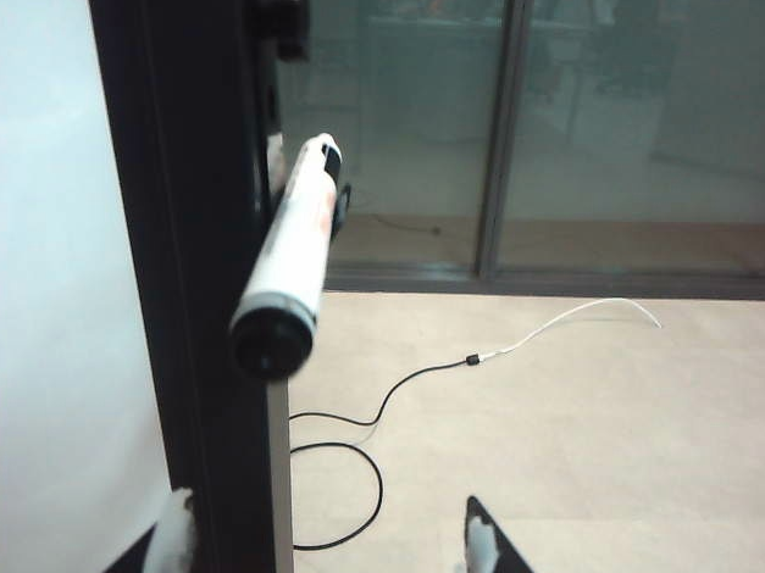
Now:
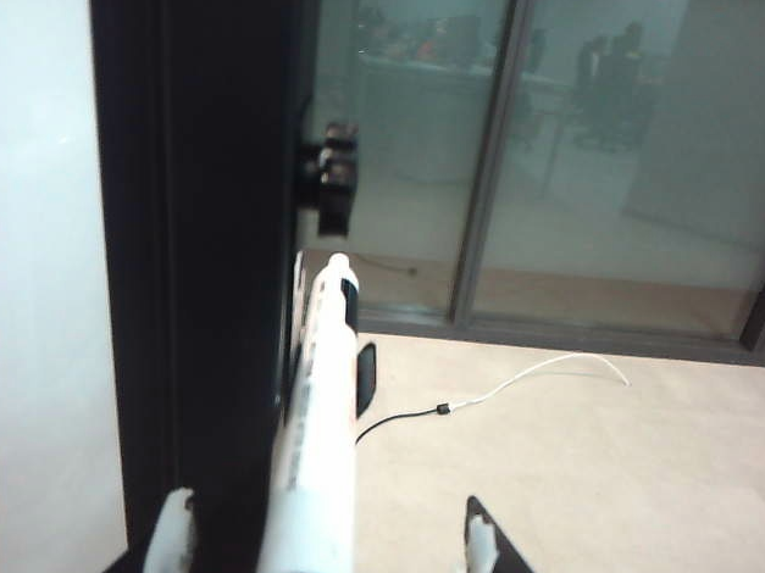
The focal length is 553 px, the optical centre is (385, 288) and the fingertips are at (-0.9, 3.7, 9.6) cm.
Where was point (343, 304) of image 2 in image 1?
[323, 159]
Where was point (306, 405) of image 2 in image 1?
[284, 213]
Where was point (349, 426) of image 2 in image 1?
[321, 230]
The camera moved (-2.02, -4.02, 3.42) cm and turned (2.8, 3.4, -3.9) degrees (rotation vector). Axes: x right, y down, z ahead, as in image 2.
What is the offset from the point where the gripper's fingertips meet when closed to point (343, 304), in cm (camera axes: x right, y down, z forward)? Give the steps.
Match in image 1: (323, 159)
Lens distortion: small
Corrected for the turn = (323, 159) rotated by (-2.8, -3.4, 3.9) degrees = (298, 181)
Shift in y = 181 − 304 = -123 px
Pixels from centre = 181 − 288 = -107 px
Depth = (focal length × move down − pixels from centre × move ahead) / shift = (553 × (-4.02) − (-107) × 3.42) / (-123) = (-2223.06 − (-365.94)) / (-123) = -1857.12 / (-123) = 15.1 cm
Right of the camera = (x − centre x) × depth / focal length = (343 − 385) × 15.1 / 553 = -1.1 cm
Down from the camera = (y − centre y) × depth / focal length = (304 − 288) × 15.1 / 553 = 0.4 cm
From the fingertips = (right, down, depth) − fingertips = (-1.1, 0.4, 15.1) − (-0.9, 3.7, 9.6) = (-0.2, -3.3, 5.5) cm
If I closed now, would that point be between the fingertips? no
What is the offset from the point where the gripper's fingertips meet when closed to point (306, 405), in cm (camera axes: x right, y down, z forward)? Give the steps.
Match in image 1: (284, 213)
Lens distortion: small
Corrected for the turn = (284, 213) rotated by (-2.8, -3.4, 3.9) degrees = (255, 232)
Shift in y = 232 − 405 = -173 px
Pixels from centre = 232 − 288 = -56 px
Depth = (focal length × move down − pixels from centre × move ahead) / shift = (553 × (-4.02) − (-56) × 3.42) / (-173) = (-2223.06 − (-191.52)) / (-173) = -2031.54 / (-173) = 11.7 cm
Right of the camera = (x − centre x) × depth / focal length = (306 − 385) × 11.7 / 553 = -1.7 cm
Down from the camera = (y − centre y) × depth / focal length = (405 − 288) × 11.7 / 553 = 2.5 cm
From the fingertips = (right, down, depth) − fingertips = (-1.7, 2.5, 11.7) − (-0.9, 3.7, 9.6) = (-0.8, -1.2, 2.1) cm
If I closed now, would that point be between the fingertips? no
